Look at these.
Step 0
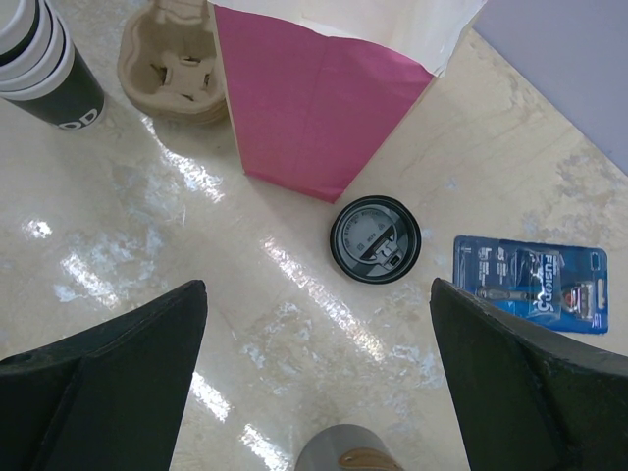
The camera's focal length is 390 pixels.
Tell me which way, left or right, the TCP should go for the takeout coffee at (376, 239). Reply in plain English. The takeout coffee at (376, 239) lies to the gripper's right.
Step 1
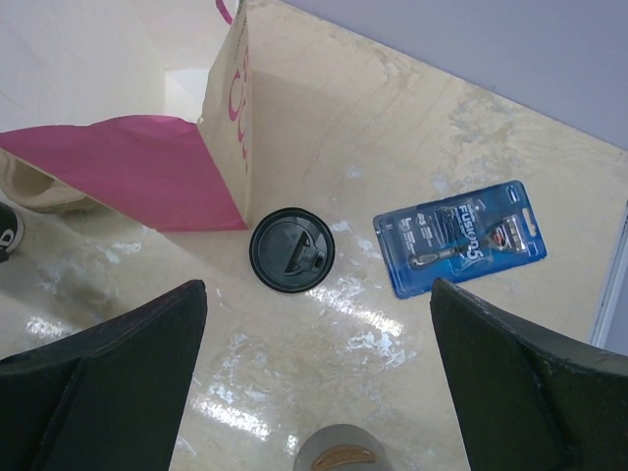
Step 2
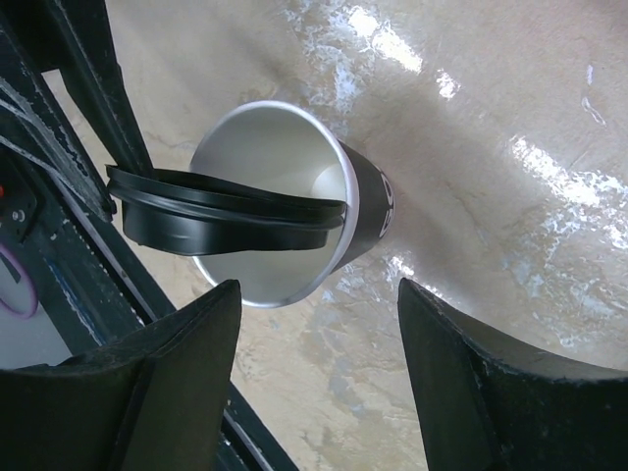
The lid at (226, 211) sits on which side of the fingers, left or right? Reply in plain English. Measured against the claw, the lid at (226, 211) lies left.
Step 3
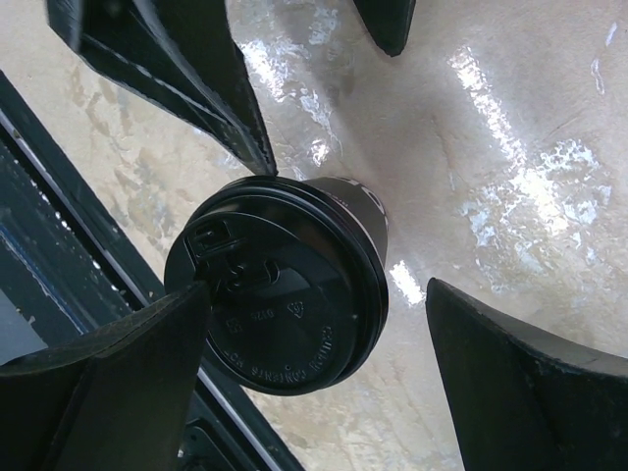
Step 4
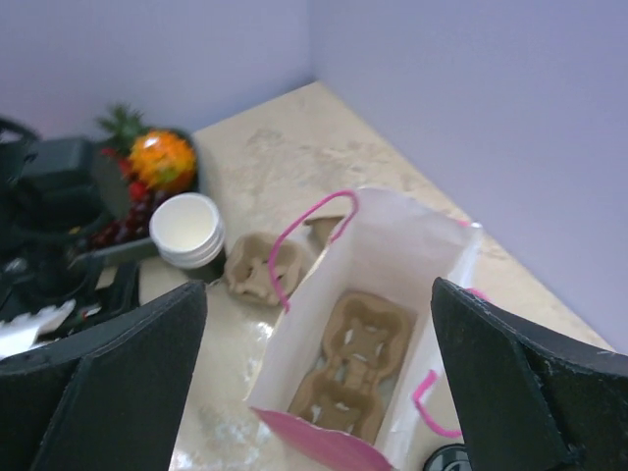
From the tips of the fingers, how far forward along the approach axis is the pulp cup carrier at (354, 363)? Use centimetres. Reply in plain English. Moving straight along its axis, the tool tip reaches the level of the pulp cup carrier at (354, 363) after 11.8 cm.
